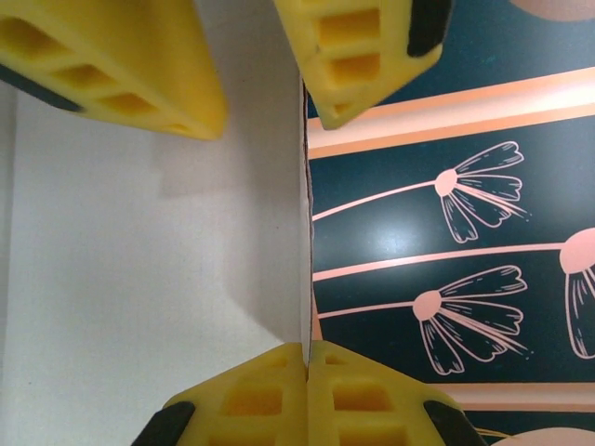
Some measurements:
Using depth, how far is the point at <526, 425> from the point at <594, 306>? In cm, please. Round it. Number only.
18
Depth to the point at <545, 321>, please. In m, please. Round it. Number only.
0.41
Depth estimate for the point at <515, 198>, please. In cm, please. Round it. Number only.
38
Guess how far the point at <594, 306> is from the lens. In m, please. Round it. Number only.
0.40
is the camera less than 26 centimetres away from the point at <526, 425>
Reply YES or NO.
NO
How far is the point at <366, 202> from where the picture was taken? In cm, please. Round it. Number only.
41
